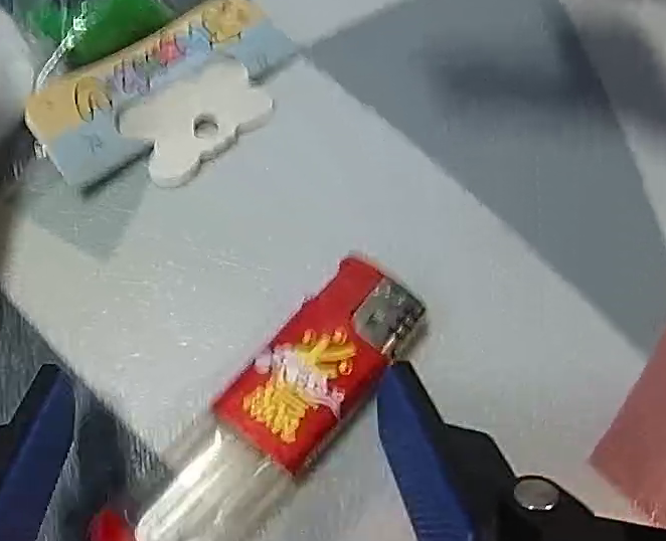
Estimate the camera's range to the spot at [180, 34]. 6.8 in
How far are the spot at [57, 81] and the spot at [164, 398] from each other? 3.7 in
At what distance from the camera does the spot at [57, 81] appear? 6.2 in
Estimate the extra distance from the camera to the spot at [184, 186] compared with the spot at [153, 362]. 0.9 in
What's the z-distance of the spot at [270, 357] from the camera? 5.0 in
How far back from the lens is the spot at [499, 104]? 6.9 in
